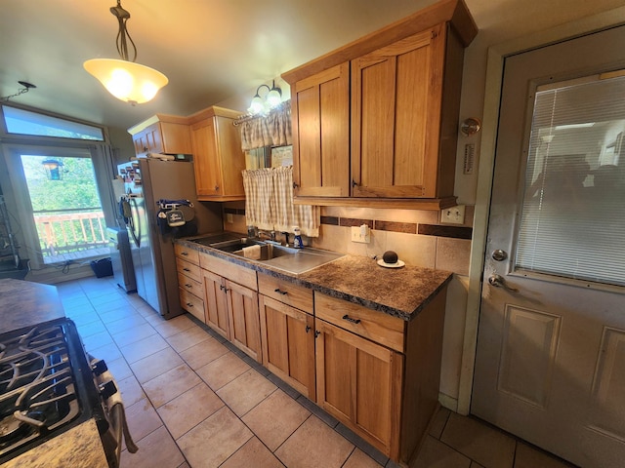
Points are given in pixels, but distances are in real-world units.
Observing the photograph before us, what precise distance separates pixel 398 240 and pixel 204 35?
2.00 m

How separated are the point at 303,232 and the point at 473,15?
64.8 inches

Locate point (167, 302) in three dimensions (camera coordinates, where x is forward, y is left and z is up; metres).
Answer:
(2.82, 1.58, -0.75)

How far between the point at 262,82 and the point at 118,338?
110 inches

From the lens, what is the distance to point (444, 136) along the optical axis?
124 centimetres

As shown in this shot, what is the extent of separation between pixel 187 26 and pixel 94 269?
4.21m

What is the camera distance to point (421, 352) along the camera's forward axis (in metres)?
1.31

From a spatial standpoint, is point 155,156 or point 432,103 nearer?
point 432,103

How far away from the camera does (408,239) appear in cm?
164

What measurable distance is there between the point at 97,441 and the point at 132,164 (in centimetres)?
271

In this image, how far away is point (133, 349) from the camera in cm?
234

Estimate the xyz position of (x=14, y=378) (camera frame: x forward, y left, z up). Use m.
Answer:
(0.73, 0.85, -0.41)

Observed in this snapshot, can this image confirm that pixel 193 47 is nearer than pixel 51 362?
No

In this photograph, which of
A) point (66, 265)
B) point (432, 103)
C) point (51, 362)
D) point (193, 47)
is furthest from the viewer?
point (66, 265)

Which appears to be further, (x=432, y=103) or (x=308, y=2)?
(x=308, y=2)

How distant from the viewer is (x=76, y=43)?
85.8 inches

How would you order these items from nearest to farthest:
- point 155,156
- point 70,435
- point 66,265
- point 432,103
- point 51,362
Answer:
point 70,435 < point 51,362 < point 432,103 < point 155,156 < point 66,265

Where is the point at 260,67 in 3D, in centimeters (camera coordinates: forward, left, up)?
(213, 43, 137)

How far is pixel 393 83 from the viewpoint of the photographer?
1.26 metres

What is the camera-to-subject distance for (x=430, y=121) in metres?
1.18

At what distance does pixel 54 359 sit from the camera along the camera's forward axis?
861 millimetres

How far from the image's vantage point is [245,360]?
214 cm

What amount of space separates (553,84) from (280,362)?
2.10 meters
